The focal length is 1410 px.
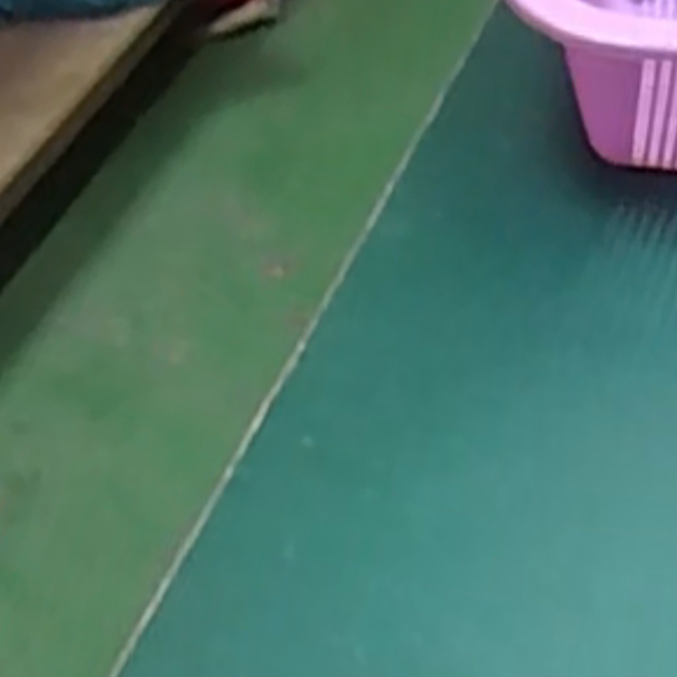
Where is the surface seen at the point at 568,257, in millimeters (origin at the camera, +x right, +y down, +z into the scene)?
(68, -24, 414)

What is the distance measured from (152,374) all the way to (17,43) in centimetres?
33.8

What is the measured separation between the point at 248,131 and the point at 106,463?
0.418m

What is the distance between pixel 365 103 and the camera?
59.21 inches

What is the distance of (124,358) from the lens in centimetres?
132.0

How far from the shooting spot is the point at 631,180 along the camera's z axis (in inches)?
16.83

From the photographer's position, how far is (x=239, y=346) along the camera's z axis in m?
1.314

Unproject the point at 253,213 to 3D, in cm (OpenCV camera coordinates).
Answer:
(-8.5, -12.6, 141.4)

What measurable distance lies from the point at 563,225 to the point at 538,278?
2.2cm

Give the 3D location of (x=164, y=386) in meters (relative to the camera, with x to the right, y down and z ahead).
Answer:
(-0.156, 0.042, 1.297)

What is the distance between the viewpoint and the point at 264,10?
1.569 m

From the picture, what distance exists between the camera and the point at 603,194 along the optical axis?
1.400ft

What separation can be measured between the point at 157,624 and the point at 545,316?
5.40 inches

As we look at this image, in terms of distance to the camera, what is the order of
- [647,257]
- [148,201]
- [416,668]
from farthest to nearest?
[148,201], [647,257], [416,668]

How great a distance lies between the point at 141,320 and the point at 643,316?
97.5 cm

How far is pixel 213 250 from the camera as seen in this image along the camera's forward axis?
138.6cm

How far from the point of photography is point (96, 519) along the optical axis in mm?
1243

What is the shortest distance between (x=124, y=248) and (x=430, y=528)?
1067 mm

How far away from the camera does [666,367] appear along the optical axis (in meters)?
0.389

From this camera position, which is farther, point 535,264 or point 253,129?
point 253,129

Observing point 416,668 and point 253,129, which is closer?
point 416,668

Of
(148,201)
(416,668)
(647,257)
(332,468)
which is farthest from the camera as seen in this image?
(148,201)

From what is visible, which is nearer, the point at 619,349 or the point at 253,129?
the point at 619,349
